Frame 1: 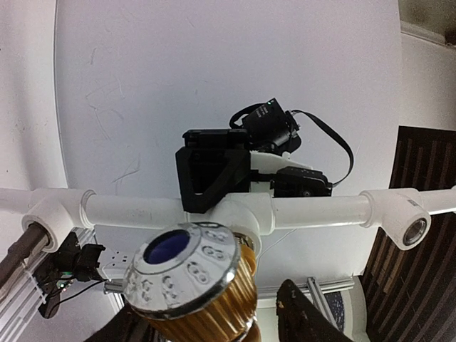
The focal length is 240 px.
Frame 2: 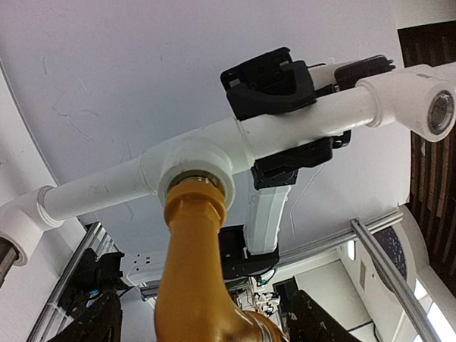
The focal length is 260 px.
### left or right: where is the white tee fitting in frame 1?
right

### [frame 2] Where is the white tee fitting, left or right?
left

